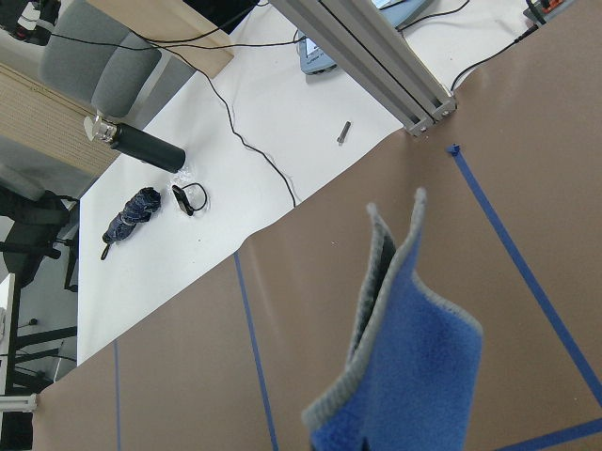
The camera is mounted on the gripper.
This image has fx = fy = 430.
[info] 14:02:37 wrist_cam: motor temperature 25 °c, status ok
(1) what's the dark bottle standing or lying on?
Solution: it's on the white tabletop.
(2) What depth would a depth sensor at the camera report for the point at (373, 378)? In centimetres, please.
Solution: ~18.0 cm
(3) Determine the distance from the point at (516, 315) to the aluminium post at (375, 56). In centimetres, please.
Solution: ~30.7 cm
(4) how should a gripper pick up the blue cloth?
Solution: pinch a raised fold of the fabric gently and lift it slowly so it doesn't slip out.
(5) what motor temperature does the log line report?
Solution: the log reports a motor temperature of 25 °c.
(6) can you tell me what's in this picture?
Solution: it's a workspace seen at a tilt, with a blue cloth on a brown surface marked with blue lines, a metal post, and a white tabletop holding a bottle, cables and a few small things, with office chairs beyond.
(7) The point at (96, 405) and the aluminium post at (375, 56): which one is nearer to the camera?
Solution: the aluminium post at (375, 56)
